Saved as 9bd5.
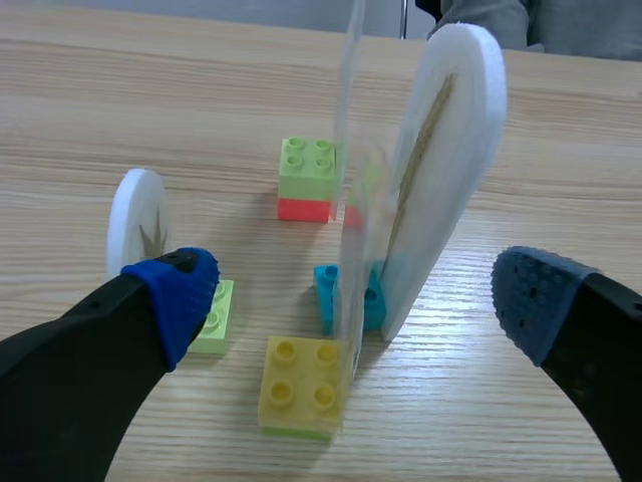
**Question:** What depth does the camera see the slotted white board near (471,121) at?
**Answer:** Estimated at 10.6 centimetres.

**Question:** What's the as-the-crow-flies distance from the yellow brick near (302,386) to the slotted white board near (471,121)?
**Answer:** 11.9 centimetres

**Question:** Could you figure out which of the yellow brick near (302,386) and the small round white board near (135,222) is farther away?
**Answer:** The yellow brick.

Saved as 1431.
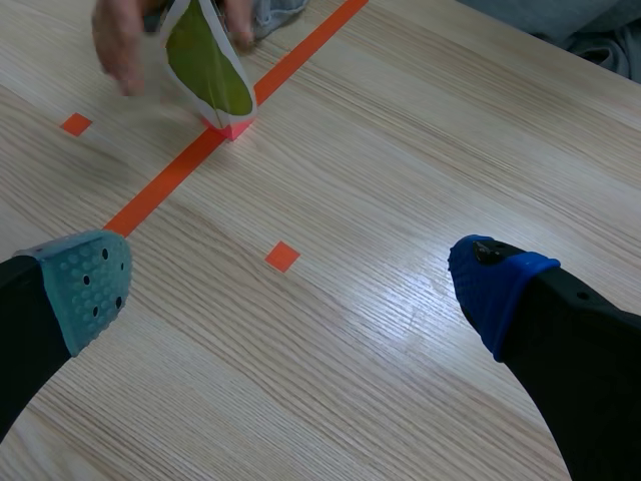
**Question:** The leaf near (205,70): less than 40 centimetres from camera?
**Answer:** yep

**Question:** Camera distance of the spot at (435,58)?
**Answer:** Looks like 41.5 centimetres.

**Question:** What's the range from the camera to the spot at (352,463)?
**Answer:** Maybe 24.5 centimetres.

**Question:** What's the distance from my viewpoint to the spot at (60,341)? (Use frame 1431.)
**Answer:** Roughly 8.8 centimetres from the viewpoint.

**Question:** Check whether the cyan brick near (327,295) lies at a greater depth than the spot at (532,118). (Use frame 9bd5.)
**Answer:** nope

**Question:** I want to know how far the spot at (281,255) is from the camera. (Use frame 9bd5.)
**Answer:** Depth: 23.7 centimetres.

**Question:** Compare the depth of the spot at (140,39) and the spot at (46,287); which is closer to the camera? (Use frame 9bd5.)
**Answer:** The spot at (46,287) is nearer the lens.

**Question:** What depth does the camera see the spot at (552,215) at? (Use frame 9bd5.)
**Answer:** Estimated at 27.9 centimetres.

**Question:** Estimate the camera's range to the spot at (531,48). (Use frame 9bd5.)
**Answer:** The spot at (531,48) sits about 57.3 centimetres away.

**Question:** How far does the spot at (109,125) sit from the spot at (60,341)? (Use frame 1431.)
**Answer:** About 30.7 centimetres, straight-line.

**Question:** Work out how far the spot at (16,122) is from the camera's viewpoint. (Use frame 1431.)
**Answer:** 33.1 centimetres.

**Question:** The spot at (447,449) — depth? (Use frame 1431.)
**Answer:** 25.3 centimetres or so.

